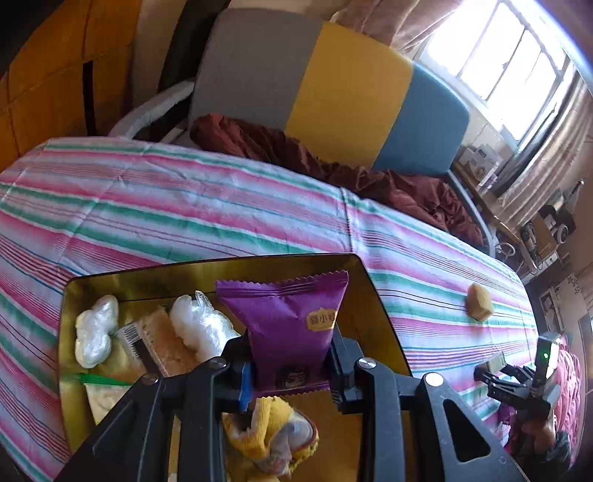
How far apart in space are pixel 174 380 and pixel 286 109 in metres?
0.829

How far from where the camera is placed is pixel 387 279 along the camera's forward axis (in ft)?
0.940

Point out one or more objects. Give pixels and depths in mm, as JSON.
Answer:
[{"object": "purple snack packet", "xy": [285, 323], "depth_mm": 82}]

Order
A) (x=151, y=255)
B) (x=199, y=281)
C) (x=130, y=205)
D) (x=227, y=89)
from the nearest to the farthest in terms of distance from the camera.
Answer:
(x=199, y=281)
(x=151, y=255)
(x=130, y=205)
(x=227, y=89)

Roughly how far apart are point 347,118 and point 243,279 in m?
0.756

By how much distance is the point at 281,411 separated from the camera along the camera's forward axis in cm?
11.9

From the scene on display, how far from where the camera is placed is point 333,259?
21.0 cm

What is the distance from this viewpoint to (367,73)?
570 mm

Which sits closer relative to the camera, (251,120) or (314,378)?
(314,378)

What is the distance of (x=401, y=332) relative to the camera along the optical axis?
0.795 feet

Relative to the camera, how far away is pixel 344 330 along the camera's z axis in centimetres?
22.0

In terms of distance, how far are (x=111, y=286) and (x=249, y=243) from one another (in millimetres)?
152

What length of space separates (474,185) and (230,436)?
52.93 inches

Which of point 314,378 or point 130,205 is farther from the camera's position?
point 130,205

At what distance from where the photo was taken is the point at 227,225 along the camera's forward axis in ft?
0.835

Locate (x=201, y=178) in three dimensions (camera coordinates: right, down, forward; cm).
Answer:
(-12.5, -11.2, 28.6)

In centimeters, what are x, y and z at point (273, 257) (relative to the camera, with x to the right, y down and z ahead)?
(-1.5, -0.1, 18.7)

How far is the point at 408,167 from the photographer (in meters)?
0.813
